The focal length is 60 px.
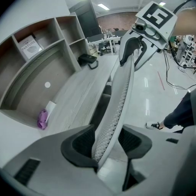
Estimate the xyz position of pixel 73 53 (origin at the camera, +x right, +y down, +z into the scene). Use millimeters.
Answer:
(-300, -509, 561)

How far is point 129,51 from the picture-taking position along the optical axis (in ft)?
0.439

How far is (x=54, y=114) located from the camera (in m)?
0.368

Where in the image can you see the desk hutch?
(41, 57)

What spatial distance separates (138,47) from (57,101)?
0.604 meters

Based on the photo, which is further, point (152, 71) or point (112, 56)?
point (152, 71)

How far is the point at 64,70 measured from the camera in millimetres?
535

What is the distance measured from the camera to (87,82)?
1.434 feet

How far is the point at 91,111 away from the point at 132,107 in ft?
2.972

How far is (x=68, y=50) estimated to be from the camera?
0.406m

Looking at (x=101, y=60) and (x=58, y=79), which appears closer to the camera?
(x=58, y=79)

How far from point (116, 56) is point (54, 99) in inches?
31.07

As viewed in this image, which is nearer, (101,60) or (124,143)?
(124,143)

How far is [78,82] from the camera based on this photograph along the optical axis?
0.473 m

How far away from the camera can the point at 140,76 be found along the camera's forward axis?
1178 mm

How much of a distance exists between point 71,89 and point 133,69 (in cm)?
45.5

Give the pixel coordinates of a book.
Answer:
(30, 41)

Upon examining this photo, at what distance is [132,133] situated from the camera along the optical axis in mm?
64

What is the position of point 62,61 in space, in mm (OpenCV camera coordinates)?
(-364, -357, 483)
